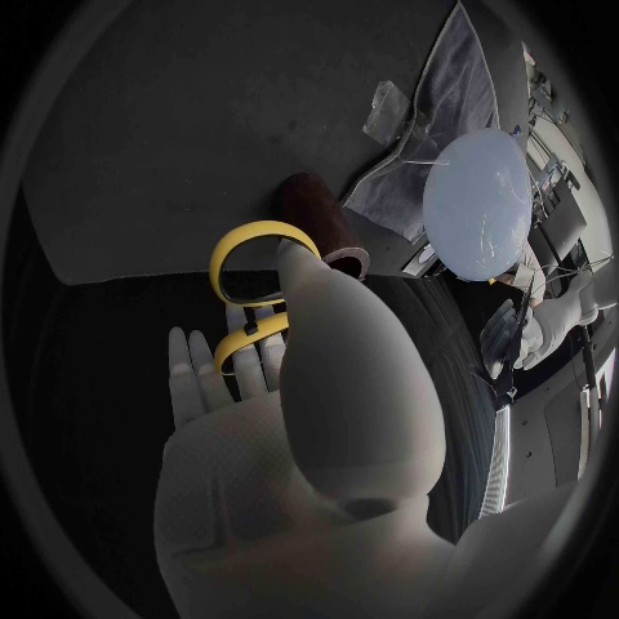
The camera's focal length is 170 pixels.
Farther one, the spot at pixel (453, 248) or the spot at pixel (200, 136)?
The spot at pixel (453, 248)
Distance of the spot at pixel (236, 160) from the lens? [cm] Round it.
15 centimetres
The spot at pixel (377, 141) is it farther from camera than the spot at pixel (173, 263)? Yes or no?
No
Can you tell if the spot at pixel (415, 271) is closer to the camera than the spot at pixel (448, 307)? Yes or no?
Yes
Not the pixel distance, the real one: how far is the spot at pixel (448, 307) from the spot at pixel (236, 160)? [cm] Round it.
258 centimetres
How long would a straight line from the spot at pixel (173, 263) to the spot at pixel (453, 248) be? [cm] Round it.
40 centimetres
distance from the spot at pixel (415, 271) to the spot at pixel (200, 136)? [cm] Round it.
68 centimetres
